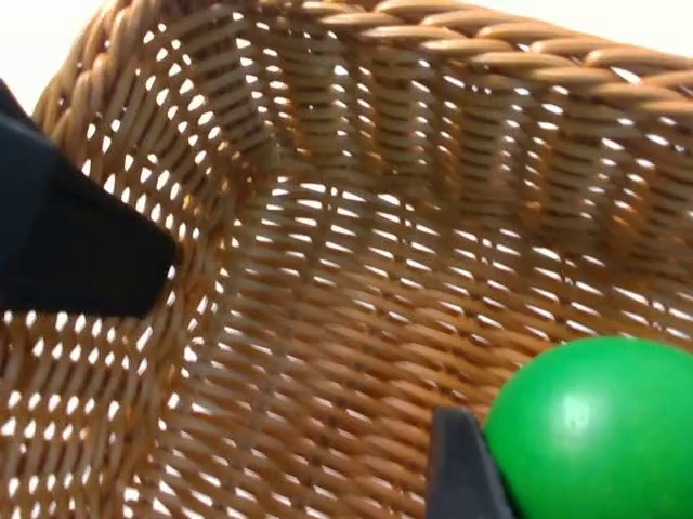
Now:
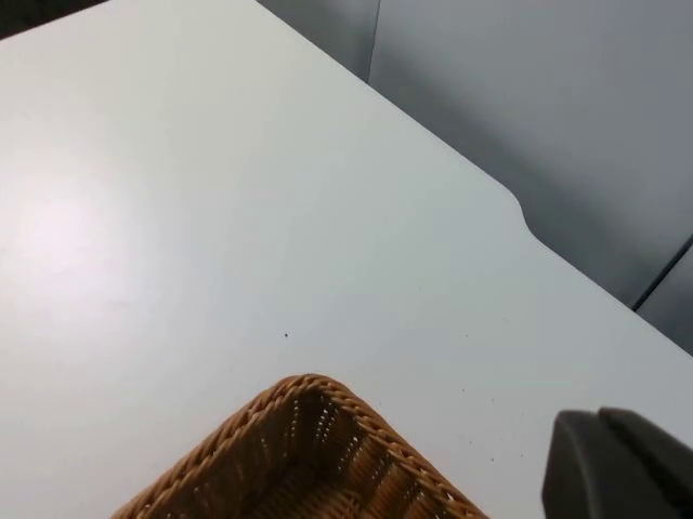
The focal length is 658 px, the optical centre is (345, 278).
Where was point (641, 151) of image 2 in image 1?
out of view
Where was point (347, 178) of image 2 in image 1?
out of view
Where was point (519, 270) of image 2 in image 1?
out of view
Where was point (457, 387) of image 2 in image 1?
out of view
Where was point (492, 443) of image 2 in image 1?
out of view
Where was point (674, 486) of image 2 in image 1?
on the gripper
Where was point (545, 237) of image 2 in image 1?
out of view
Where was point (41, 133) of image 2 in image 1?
out of view
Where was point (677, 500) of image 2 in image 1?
on the gripper
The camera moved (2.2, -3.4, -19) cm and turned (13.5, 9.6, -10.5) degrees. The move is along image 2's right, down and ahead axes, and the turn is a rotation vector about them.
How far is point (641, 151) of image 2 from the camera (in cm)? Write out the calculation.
Match in image 1: out of view, so can't triangulate
Depth ≈ 58.0 cm
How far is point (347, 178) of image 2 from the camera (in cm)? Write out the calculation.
Match in image 1: out of view, so can't triangulate
Depth ≈ 62.2 cm
